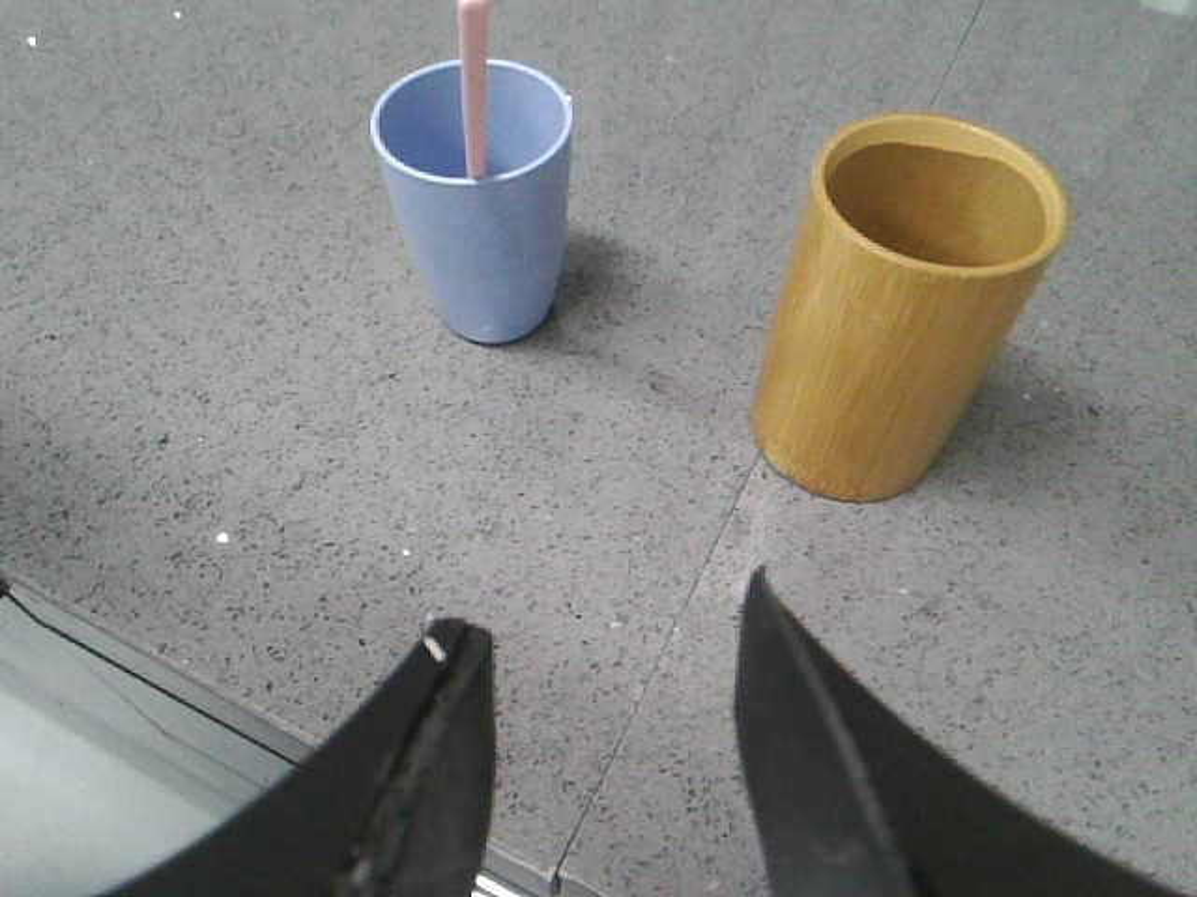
[request] How far into the scene is the pale pink chopstick, counting from the camera? Answer in centimetres.
[reply] 28.4
[request] From this photo, how wide is the tan bamboo holder? Answer in centimetres.
[reply] 7.7
[request] How far does the tan bamboo holder extend at its longest? Answer in centimetres.
[reply] 14.7
[request] How far into the scene is the cup @ column 483, row 238, counting from the camera? Answer in centimetres.
[reply] 36.0
